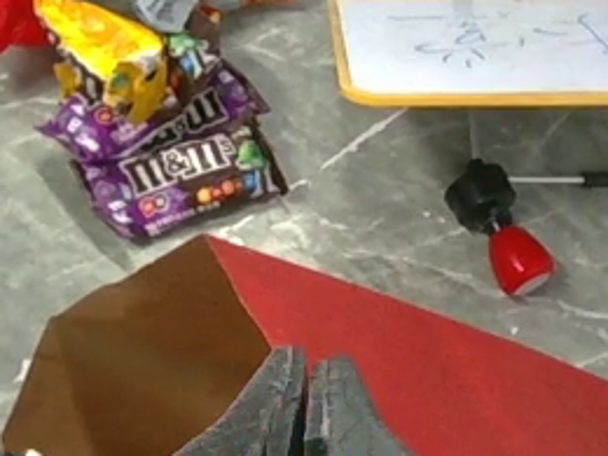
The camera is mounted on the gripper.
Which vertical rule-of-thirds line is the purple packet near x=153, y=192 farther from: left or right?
right
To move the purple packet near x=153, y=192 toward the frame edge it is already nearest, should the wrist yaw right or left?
right
